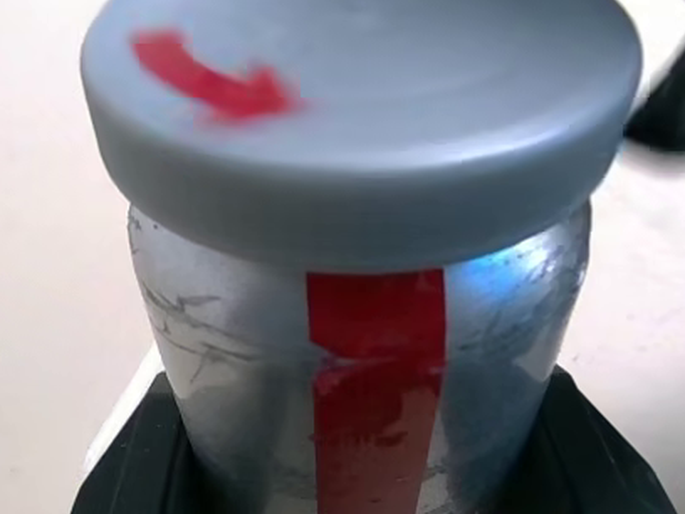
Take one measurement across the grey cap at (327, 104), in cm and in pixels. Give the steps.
Real size: about 5.3 cm
Edge pixels: (89, 104), (630, 104)
Apparent size = 630 - 89 = 541 px
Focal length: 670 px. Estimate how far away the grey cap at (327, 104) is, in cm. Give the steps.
Depth = focal length * real size / apparent size = 670 * 5.3 / 541 = 6.6 cm
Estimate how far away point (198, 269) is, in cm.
7.4
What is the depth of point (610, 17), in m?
0.071
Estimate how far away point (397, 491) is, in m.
0.092
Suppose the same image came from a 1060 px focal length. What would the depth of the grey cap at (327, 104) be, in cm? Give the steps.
Depth = focal length * real size / apparent size = 1060 * 5.3 / 541 = 10.4 cm
